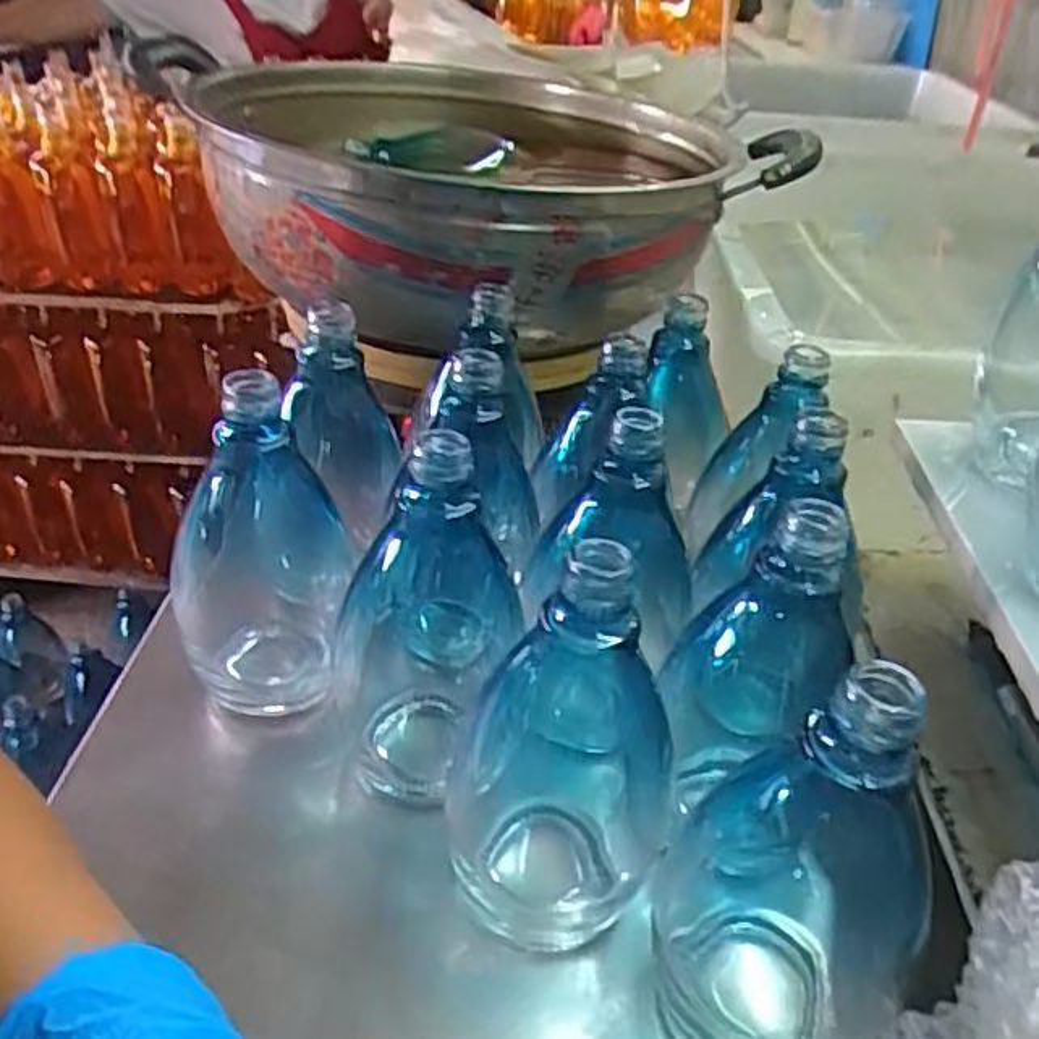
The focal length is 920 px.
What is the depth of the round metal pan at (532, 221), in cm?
62.4
